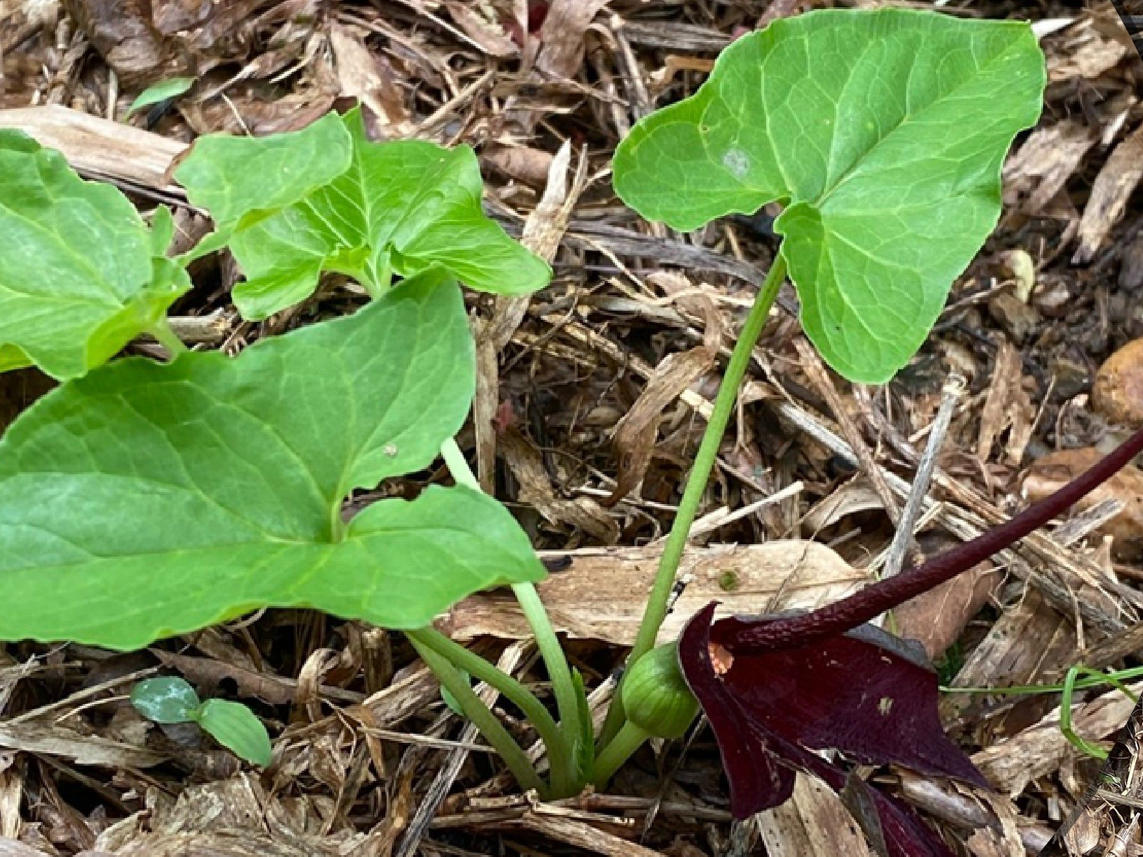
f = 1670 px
Operator: Tell me how long the curled dry leaf near (632, 574) is, end to end. Use inches.
Robot: 4 inches
Operator: depth of the green stem near (700, 479)
Use inches.
Robot: 14 inches
Operator: Estimate how far from the lens the dark maroon flower near (822, 715) is. Use inches.
Robot: 12 inches
Operator: Quick check: how far is the dark maroon flower near (822, 715) from the curled dry leaf near (632, 574), in inches?
Robot: 3 inches
